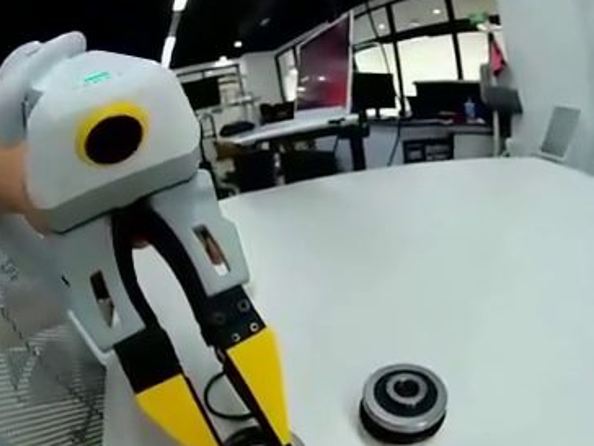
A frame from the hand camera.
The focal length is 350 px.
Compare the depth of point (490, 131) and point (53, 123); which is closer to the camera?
Point (53, 123).
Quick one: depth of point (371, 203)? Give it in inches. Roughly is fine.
19 in.
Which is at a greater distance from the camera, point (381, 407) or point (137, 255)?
Point (137, 255).
